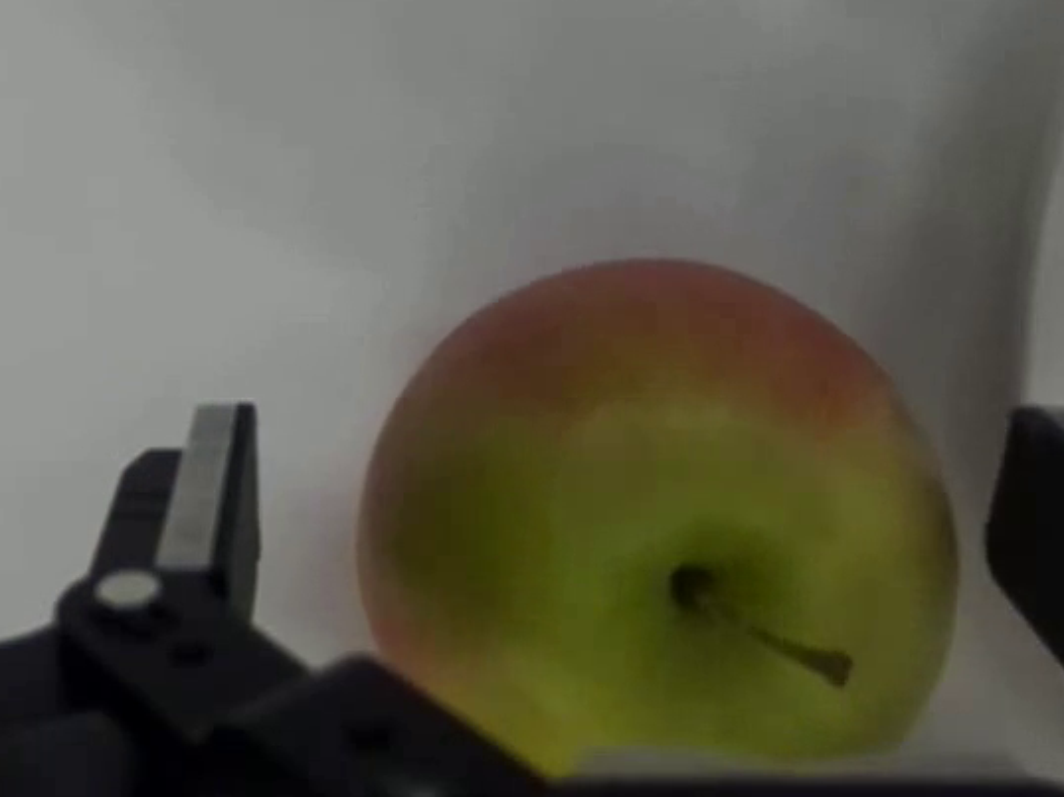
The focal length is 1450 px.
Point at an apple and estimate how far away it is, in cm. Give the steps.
Pixel: (608, 463)
Edges: (358, 521), (951, 511)
Size in pixels = sqrt((951 - 358)^2 + (521 - 511)^2) = 593 px
Physical size: about 6.7 cm
Distance = focal length * physical size / size in pixels = 1450 * 6.7 / 593 = 16.4 cm
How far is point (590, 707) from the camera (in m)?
0.153
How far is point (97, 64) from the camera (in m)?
0.205
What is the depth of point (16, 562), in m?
0.211
